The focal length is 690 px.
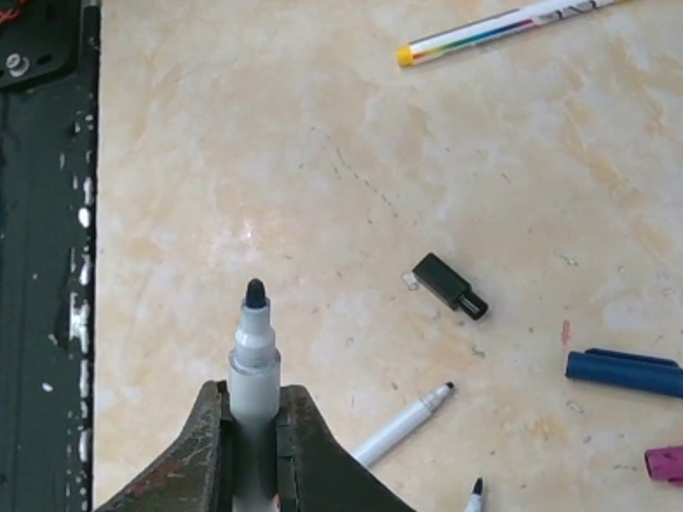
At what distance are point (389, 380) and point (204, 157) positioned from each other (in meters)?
0.156

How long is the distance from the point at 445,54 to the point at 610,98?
0.079 meters

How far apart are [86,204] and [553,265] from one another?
24.5 cm

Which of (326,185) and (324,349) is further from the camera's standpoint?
(326,185)

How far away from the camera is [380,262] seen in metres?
0.315

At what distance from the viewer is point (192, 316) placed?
33.0cm

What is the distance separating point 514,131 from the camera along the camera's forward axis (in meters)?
0.321

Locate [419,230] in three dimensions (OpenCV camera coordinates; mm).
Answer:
(35, -11, 316)

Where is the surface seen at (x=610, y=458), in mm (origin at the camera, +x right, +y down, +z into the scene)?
(102, 77, 262)

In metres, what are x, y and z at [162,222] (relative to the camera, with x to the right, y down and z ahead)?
(-0.094, -0.018, 0.354)

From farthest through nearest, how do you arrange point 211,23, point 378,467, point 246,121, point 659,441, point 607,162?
point 211,23 → point 246,121 → point 607,162 → point 378,467 → point 659,441

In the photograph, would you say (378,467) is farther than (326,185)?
No

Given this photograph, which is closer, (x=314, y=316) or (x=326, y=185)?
(x=314, y=316)

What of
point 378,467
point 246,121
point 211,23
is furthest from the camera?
point 211,23

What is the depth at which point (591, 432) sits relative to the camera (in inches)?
10.52

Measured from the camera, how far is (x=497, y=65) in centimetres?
33.5

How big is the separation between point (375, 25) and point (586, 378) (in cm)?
20.6

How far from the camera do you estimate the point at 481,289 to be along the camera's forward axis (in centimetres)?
29.8

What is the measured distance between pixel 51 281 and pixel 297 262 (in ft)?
0.458

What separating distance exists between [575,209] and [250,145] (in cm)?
16.2

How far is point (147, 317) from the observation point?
0.336m

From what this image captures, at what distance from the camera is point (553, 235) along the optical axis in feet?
0.981

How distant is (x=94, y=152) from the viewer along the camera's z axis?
15.11 inches
